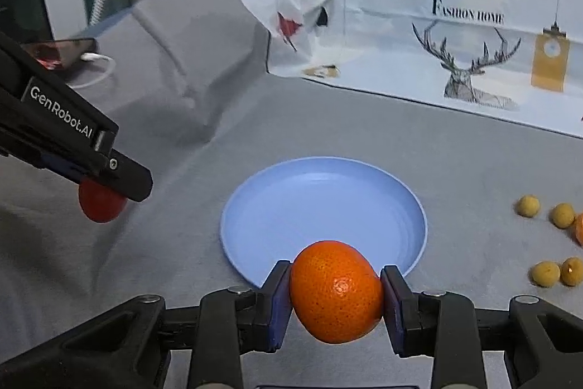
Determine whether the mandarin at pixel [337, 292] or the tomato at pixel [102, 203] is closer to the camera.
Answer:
the mandarin
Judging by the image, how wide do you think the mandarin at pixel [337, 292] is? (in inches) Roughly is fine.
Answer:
1 in
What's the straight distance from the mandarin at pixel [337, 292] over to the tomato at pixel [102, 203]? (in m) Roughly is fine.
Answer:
0.14 m
